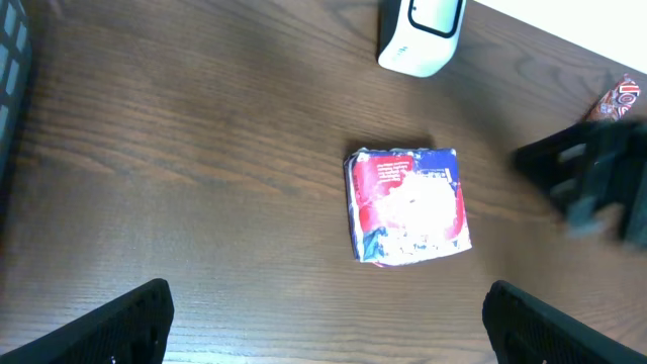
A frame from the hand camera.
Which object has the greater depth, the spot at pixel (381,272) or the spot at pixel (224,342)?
spot at pixel (381,272)
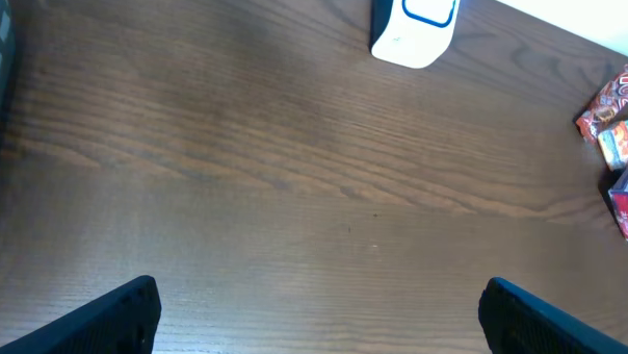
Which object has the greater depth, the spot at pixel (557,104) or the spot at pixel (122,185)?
spot at pixel (557,104)
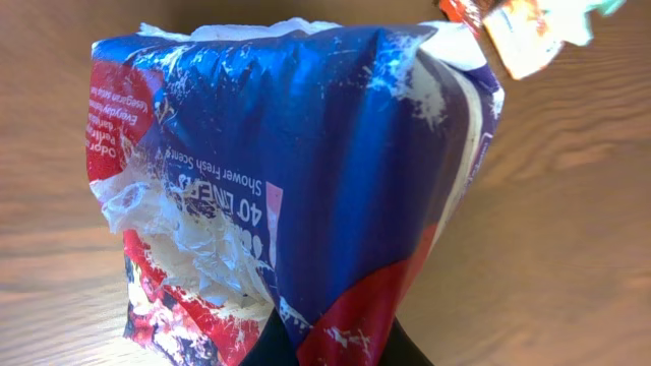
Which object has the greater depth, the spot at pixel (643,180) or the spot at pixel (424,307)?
spot at pixel (643,180)
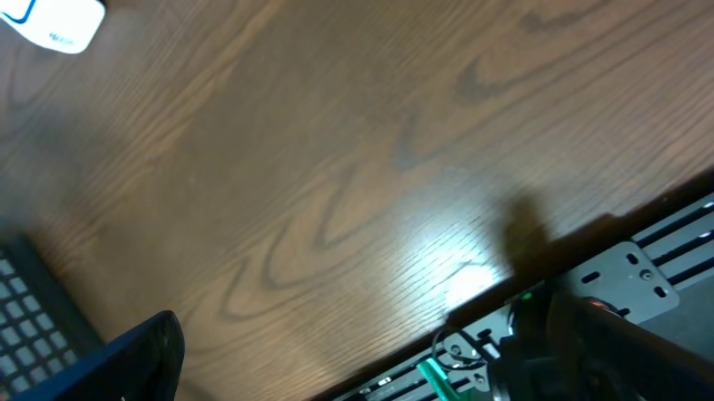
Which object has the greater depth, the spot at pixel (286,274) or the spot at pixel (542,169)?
spot at pixel (286,274)
